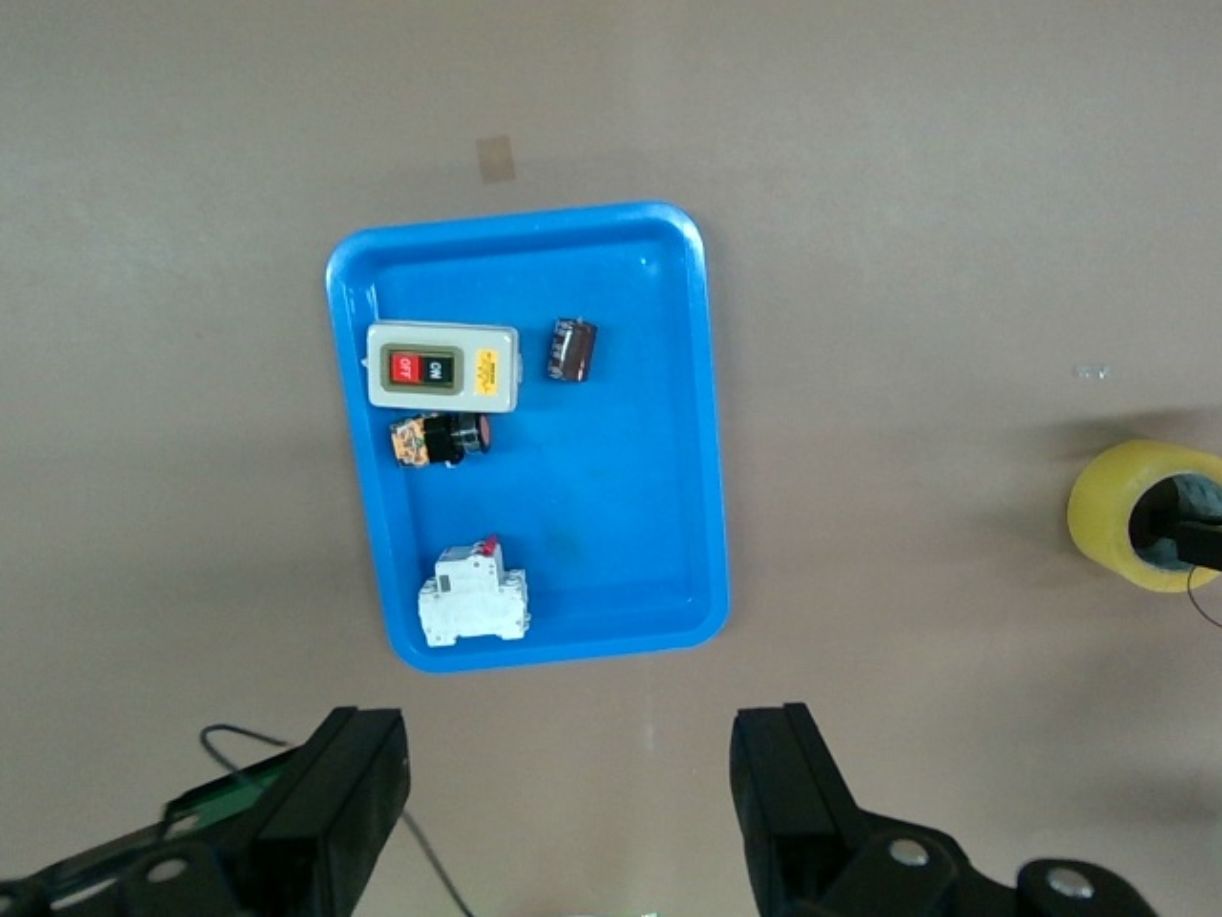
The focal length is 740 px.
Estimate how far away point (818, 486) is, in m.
0.582
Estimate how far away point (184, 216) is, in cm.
52.4
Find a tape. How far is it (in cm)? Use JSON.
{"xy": [1127, 472], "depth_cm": 54.8}
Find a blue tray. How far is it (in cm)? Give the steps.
Pixel: (596, 486)
Endpoints: (510, 217), (554, 660)
Span in pixels = sqrt((554 - 510)^2 + (660 - 217)^2) = 445 px
Actual span ≈ 32.8 cm
Distance from the camera = focal length * actual span / span in pixels = 740 * 32.8 / 445 = 54.5 cm
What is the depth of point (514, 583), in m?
0.561
